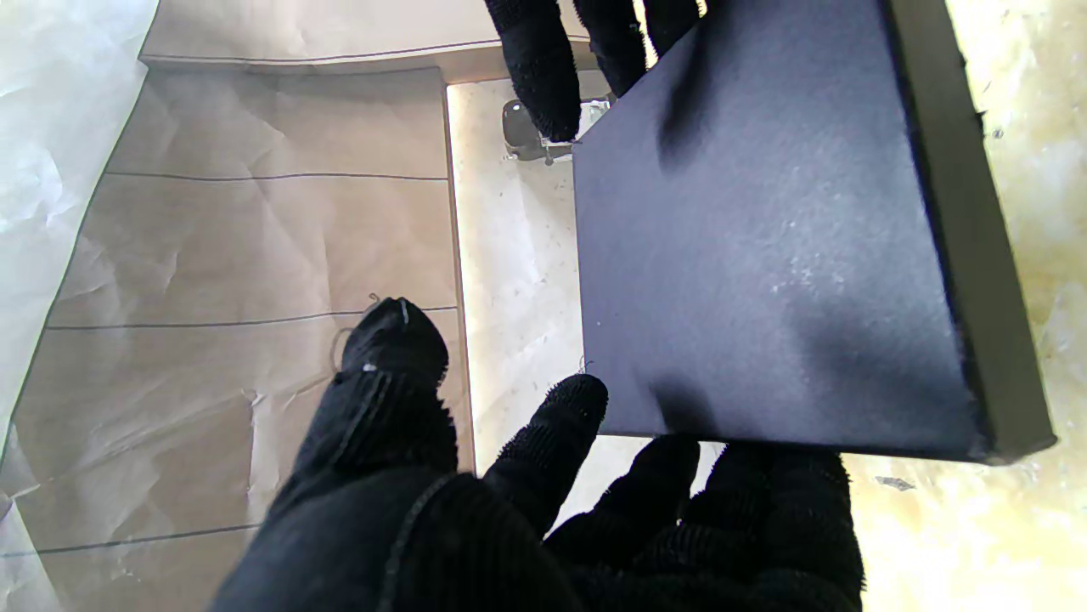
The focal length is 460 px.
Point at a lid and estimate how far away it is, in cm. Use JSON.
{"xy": [782, 256], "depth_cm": 12.6}
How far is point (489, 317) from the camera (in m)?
0.625
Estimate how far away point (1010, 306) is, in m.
0.102
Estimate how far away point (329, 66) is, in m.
0.795
